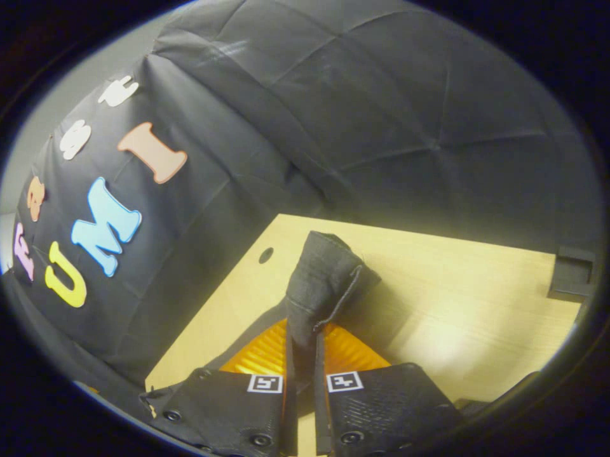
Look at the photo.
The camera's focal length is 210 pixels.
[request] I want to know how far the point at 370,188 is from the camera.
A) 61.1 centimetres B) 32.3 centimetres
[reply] A
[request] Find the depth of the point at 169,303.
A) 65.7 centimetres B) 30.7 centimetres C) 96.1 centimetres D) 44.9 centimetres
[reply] A
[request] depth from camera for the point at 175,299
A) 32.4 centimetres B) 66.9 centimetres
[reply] B
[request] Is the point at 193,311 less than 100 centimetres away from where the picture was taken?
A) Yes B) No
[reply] A
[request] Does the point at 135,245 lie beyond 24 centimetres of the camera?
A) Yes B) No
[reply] A
